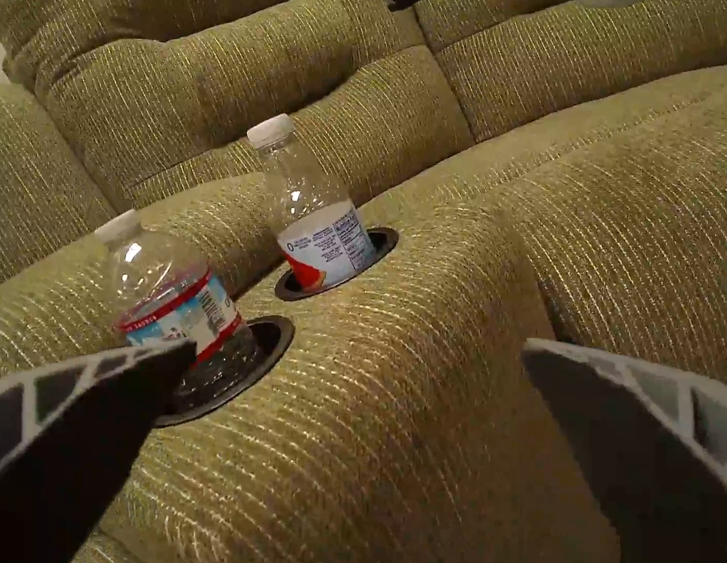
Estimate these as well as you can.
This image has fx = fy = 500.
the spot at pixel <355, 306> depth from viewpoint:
32 centimetres.
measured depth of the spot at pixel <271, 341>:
35 centimetres.
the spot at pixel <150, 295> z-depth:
28 centimetres.
